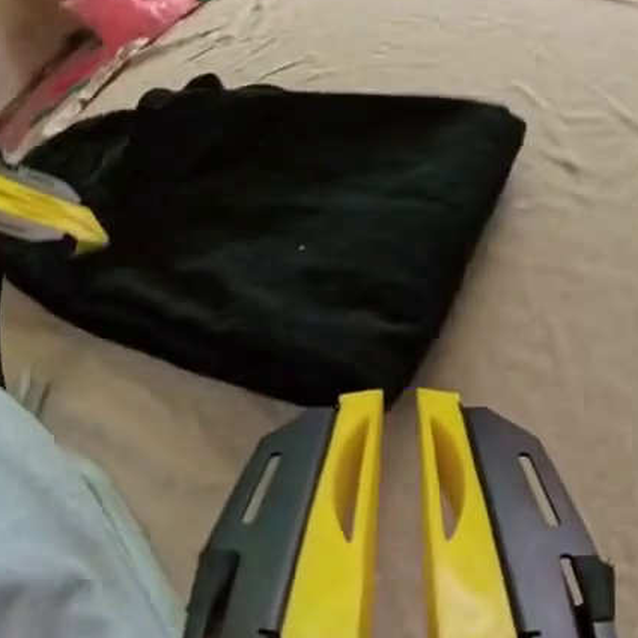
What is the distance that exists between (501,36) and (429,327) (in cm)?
49.8

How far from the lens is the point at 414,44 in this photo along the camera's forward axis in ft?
1.790

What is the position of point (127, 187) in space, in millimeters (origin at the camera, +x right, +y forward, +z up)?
(-240, 501, 168)

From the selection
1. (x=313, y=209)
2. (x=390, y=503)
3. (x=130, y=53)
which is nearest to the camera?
(x=390, y=503)

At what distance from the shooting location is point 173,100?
0.462m

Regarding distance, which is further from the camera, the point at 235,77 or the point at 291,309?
the point at 235,77

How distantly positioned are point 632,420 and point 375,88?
0.485m

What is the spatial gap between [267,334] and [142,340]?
15.8 cm

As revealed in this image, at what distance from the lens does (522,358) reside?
0.286 meters

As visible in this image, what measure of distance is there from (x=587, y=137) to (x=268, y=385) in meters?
0.402

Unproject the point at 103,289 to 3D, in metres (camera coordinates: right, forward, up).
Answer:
(-0.235, 0.438, 0.038)

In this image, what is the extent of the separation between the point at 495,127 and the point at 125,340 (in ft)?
1.319

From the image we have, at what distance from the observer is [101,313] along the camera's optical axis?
1.426ft

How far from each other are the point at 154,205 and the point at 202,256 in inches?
4.79

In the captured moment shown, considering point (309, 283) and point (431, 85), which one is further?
point (431, 85)

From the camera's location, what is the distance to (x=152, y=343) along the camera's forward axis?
0.394 m

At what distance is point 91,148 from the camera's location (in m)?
0.643

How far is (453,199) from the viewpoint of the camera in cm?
30.7

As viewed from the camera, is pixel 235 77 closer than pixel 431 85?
No

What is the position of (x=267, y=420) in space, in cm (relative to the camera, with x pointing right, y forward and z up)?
(-4.3, 33.1, -8.0)

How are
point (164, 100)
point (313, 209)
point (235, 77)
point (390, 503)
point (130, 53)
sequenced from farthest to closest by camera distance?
point (130, 53) → point (235, 77) → point (164, 100) → point (313, 209) → point (390, 503)

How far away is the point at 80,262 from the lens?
48.1 centimetres

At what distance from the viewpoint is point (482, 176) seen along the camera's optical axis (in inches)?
12.11
